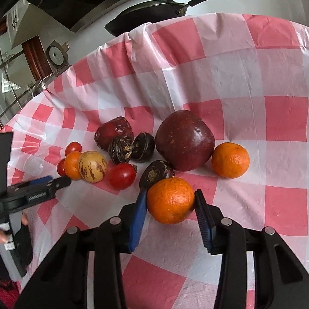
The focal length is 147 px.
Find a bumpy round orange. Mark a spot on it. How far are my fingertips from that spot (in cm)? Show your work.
Where the fingertips would meet: at (172, 197), depth ≈ 12.9 cm
Bumpy round orange: at (170, 200), depth ≈ 10.1 cm
Ahead = object depth − fingertip depth = 10.1 − 12.9 = -2.8 cm
Right of the fingertips ≈ -0.1 cm
Down from the fingertips ≈ -0.6 cm
Straight-line distance = √(ahead² + right² + down²) = √((-2.8)² + (-0.1)² + (-0.6)²) = 2.9 cm
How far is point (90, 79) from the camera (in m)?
0.21
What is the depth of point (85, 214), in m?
0.16
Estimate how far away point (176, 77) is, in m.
0.16
